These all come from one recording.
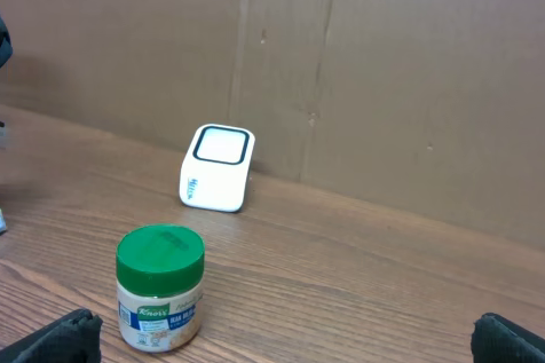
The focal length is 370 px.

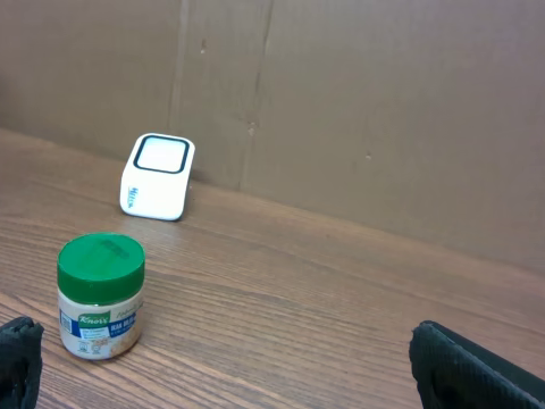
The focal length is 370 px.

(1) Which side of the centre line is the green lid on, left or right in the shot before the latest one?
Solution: Left
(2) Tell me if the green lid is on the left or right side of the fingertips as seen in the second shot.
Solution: Left
